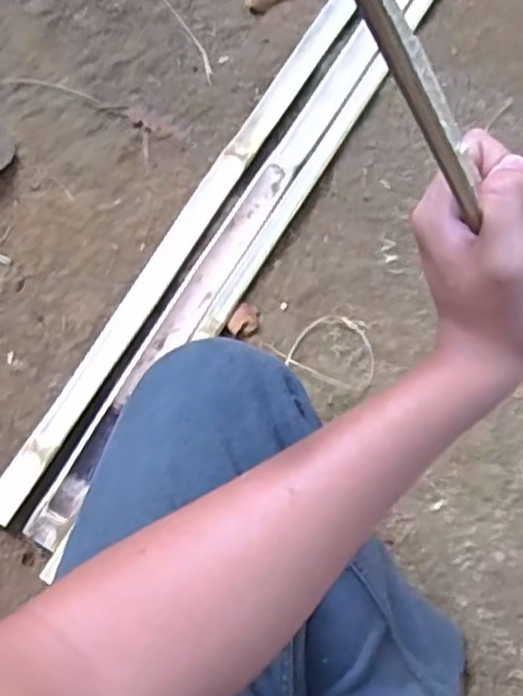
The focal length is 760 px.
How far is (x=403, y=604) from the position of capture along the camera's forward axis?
60.2cm

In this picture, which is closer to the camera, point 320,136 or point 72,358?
point 72,358

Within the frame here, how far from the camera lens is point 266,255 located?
2.866ft

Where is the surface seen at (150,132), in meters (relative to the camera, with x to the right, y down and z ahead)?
(-0.137, -0.264, 0.941)

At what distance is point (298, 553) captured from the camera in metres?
0.349

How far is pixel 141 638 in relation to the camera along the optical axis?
0.316m

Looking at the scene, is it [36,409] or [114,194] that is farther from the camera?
[114,194]

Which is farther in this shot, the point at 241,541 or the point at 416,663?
the point at 416,663

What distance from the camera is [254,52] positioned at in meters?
1.006

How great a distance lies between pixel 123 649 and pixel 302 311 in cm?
57.3

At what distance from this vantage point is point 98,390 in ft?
2.600

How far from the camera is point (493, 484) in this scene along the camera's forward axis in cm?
76.9

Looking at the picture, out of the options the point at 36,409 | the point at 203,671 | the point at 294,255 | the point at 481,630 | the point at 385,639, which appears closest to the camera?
the point at 203,671

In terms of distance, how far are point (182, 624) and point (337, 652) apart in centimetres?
26.5

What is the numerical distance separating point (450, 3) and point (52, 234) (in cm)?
61.0

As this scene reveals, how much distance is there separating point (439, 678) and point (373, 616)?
0.110 meters

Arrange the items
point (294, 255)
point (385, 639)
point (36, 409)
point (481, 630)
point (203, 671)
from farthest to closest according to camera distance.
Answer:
point (294, 255), point (36, 409), point (481, 630), point (385, 639), point (203, 671)

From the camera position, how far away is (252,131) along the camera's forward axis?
3.056ft

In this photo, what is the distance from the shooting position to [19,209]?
0.896m

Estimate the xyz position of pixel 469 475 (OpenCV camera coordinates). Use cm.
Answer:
(20.9, 12.9, 76.8)

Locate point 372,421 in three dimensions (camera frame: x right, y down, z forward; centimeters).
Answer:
(5.4, 3.6, 36.9)

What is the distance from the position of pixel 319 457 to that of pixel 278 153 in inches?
24.55

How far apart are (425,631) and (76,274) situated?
0.534m
